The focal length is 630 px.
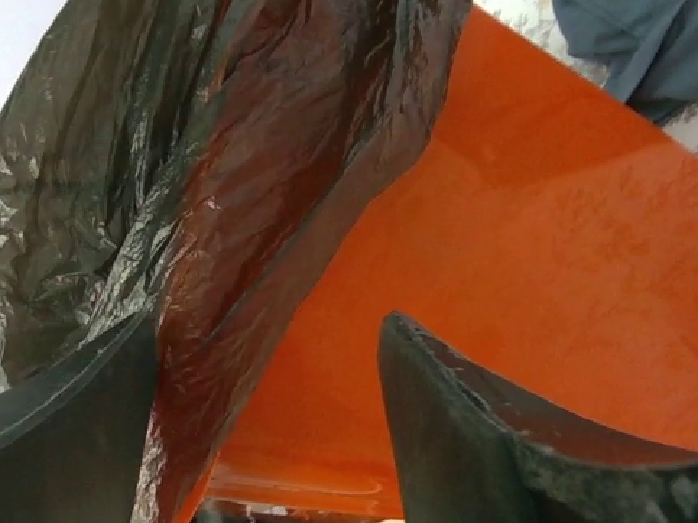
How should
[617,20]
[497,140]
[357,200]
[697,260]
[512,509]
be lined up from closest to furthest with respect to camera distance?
[512,509] < [357,200] < [497,140] < [697,260] < [617,20]

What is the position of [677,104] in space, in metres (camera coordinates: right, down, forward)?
(0.244, -0.119, 0.498)

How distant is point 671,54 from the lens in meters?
0.48

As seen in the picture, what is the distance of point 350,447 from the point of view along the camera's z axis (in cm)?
19.5

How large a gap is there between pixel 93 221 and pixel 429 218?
0.13m

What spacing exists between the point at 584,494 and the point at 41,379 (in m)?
0.08

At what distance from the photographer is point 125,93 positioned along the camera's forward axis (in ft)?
0.59

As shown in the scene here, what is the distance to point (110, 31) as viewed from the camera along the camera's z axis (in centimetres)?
18.4

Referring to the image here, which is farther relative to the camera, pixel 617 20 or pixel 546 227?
pixel 617 20

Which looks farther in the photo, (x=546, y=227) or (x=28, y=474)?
(x=546, y=227)

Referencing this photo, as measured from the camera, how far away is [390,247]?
228mm

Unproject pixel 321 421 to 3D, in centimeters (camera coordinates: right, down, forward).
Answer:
(-0.9, 4.8, 19.1)

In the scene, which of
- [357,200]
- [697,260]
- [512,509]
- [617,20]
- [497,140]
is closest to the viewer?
[512,509]

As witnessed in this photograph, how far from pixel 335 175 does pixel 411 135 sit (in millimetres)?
34

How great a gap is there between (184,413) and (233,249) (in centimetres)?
4.2

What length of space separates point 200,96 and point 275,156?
2.8 cm

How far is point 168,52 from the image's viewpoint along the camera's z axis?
6.90 inches

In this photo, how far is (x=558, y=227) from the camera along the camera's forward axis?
0.960ft

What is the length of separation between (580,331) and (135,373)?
21.2cm

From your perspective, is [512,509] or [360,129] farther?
[360,129]

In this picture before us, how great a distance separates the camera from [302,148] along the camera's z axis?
176 millimetres

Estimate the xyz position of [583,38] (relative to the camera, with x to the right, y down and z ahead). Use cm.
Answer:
(19.7, -19.1, 55.2)

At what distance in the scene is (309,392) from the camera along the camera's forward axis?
0.19 meters
